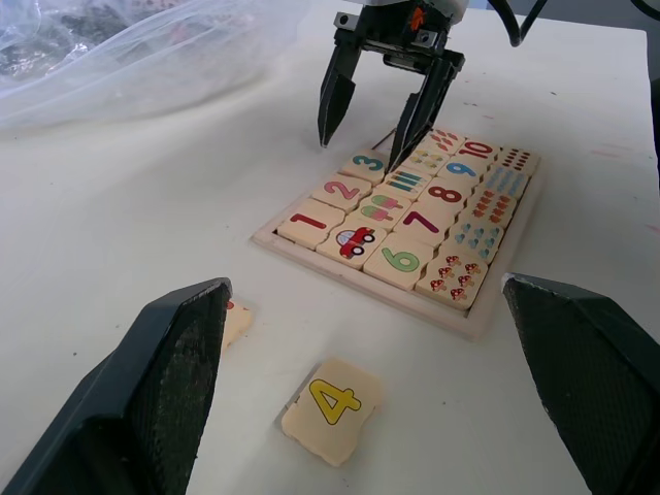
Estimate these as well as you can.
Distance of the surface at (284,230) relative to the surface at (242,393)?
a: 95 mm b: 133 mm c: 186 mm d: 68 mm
a

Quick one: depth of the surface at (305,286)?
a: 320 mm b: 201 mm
b

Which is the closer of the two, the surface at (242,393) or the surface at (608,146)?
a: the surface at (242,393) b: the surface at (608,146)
a

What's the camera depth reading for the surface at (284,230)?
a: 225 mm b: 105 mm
a

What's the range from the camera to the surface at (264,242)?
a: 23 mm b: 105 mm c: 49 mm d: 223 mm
d

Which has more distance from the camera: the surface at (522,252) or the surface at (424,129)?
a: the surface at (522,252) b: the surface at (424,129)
b

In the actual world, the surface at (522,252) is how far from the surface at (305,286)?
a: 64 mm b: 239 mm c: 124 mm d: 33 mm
c

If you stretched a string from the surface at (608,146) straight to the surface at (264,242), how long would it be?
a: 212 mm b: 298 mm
b

